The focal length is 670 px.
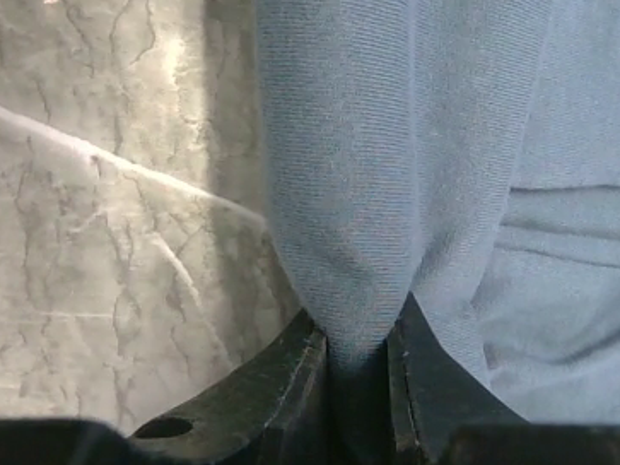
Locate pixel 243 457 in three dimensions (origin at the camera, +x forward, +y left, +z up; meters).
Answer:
(0.063, 0.006, -0.021)

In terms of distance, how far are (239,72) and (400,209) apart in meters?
0.05

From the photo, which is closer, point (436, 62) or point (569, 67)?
point (436, 62)

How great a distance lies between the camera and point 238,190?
0.489 feet

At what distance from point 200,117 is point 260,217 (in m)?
0.03

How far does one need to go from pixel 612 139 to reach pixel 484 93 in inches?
1.85

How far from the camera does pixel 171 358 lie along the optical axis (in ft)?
0.51

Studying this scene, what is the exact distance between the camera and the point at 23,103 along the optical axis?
13.3 centimetres

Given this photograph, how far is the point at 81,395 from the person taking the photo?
0.15 metres

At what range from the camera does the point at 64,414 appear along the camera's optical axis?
0.504ft

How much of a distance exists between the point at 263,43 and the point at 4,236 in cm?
6.5

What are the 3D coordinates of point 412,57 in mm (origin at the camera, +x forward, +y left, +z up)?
(124, -19, 33)

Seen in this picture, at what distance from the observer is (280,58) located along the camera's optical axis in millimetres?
119

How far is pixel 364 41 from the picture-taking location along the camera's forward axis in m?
0.12

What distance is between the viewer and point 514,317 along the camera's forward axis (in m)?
0.17

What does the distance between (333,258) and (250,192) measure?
3.8 cm

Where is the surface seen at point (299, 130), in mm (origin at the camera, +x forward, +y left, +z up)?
(119, 2, 18)

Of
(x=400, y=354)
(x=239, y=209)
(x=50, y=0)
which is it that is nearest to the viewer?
(x=400, y=354)

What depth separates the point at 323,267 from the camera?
0.392 ft

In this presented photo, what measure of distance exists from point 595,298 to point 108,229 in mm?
122

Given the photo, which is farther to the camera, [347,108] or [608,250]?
[608,250]

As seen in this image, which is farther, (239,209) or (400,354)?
(239,209)

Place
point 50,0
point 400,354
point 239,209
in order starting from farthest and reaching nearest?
point 239,209, point 50,0, point 400,354
